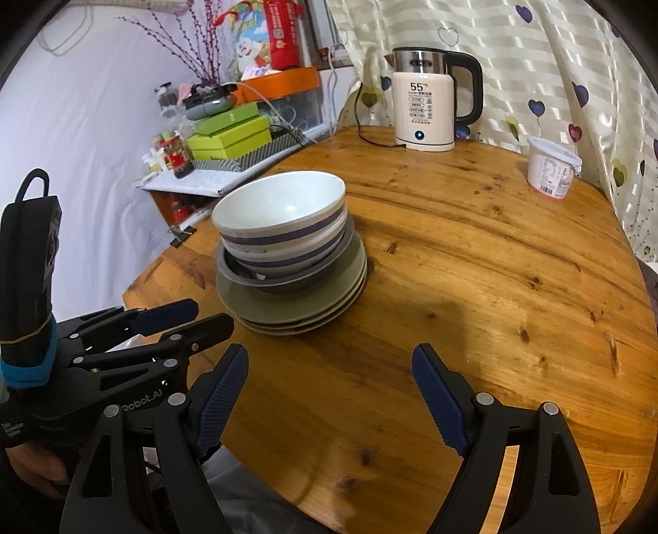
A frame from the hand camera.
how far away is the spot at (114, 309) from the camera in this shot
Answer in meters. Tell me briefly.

Relative to the camera, the spot at (114, 309) sits at a depth of 0.146 m.

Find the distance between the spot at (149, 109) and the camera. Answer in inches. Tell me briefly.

The depth of the spot at (149, 109) is 27.8 in.

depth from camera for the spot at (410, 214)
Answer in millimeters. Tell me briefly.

The spot at (410, 214) has a depth from the camera of 318 mm.

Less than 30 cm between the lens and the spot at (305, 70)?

No.

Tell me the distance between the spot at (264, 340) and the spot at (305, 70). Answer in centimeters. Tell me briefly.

The distance of the spot at (264, 340) from the spot at (305, 70) is about 76.5 cm.

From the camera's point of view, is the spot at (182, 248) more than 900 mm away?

No.

